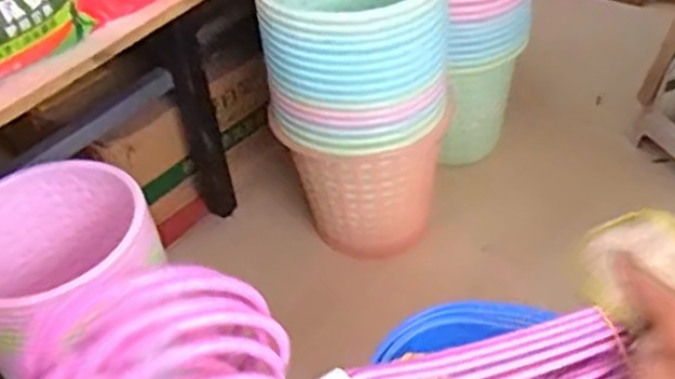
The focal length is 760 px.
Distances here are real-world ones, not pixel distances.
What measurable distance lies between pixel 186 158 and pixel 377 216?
37.4 cm

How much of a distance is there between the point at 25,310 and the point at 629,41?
5.027 ft

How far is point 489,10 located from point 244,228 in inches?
22.20

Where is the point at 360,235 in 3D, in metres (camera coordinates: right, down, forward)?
(0.037, 0.075, 1.229)

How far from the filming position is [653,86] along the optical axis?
4.469 feet

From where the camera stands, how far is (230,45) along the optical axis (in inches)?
49.60

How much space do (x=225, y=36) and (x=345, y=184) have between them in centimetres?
31.4

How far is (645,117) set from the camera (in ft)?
4.563

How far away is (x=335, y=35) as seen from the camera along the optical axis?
1030 millimetres

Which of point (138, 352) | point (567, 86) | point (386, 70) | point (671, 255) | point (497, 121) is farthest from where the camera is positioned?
point (567, 86)

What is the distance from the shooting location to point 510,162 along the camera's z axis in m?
1.469

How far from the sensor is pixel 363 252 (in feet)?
4.142

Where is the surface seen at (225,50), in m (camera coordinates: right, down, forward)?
(-0.181, -0.225, 1.258)

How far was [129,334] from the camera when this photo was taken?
0.178 meters

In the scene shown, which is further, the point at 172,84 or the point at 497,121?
the point at 497,121

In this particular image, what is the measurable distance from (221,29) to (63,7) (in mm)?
345

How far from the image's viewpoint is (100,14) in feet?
3.265

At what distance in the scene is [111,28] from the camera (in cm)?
97.5

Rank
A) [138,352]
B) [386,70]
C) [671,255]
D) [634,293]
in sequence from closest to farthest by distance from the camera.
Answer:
[138,352] < [634,293] < [671,255] < [386,70]

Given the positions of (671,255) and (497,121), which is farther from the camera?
(497,121)

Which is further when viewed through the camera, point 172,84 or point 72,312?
point 172,84

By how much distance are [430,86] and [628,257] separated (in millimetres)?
757

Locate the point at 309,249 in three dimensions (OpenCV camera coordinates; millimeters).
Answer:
(-49, 107, 1346)
